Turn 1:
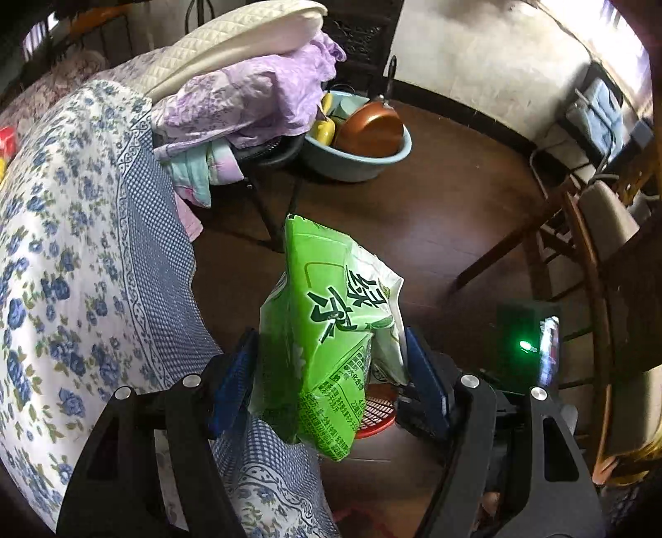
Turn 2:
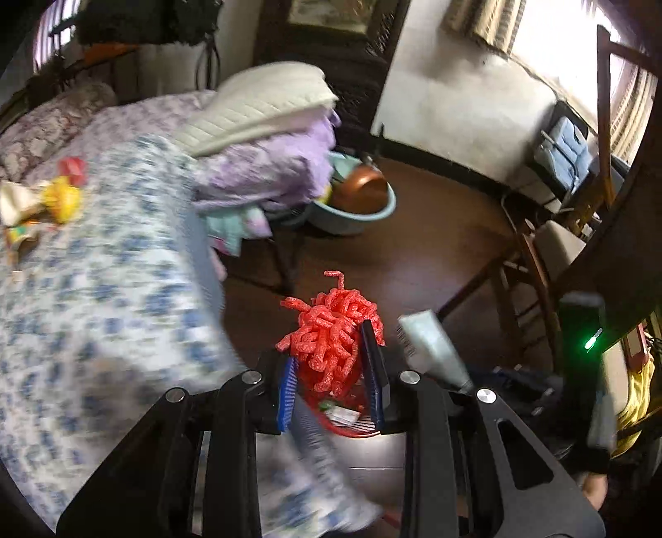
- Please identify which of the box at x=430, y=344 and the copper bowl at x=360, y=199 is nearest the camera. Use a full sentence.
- Comparing the box at x=430, y=344 with the copper bowl at x=360, y=199, the nearer to the camera is the box.
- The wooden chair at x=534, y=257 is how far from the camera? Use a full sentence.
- The z-distance from the camera to the wooden chair at x=534, y=257 is 438 mm.
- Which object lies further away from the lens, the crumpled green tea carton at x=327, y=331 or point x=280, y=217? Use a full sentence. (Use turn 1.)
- Checking the crumpled green tea carton at x=327, y=331 against point x=280, y=217, the farther from the camera turns out to be point x=280, y=217.
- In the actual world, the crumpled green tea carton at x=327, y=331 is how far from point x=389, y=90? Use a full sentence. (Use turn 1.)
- The crumpled green tea carton at x=327, y=331 and point x=389, y=90 are 724 mm apart.
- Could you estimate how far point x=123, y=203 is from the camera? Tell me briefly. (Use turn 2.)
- Point x=123, y=203 lies at roughly 186 mm from the camera.
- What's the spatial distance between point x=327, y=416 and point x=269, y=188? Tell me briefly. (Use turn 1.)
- The estimated distance from point x=269, y=188 to point x=327, y=416 is 734 mm.
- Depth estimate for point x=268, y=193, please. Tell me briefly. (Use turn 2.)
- The depth at point x=268, y=193 is 438 mm.
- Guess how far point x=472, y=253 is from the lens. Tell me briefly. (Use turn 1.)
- The distance between the lens and point x=472, y=253 is 727 mm.
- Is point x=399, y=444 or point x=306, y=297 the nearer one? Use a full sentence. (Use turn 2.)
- Comparing point x=399, y=444 and point x=306, y=297, the smaller distance from the camera belongs to point x=399, y=444.
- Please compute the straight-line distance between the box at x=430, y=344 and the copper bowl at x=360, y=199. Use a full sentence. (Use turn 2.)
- distance from the box at x=430, y=344 to the copper bowl at x=360, y=199 is roughly 672 mm
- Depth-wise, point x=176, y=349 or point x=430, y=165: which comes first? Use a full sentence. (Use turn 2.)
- Of point x=176, y=349 and point x=430, y=165, nearest the camera position is point x=176, y=349.
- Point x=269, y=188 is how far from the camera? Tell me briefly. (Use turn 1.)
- The distance from the camera to point x=269, y=188 is 722 mm.
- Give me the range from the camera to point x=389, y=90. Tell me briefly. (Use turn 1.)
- Along the camera's viewing axis, point x=389, y=90 is 571 mm out.
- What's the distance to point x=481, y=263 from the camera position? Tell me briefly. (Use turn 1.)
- The camera is separated from point x=481, y=263 by 589 mm.
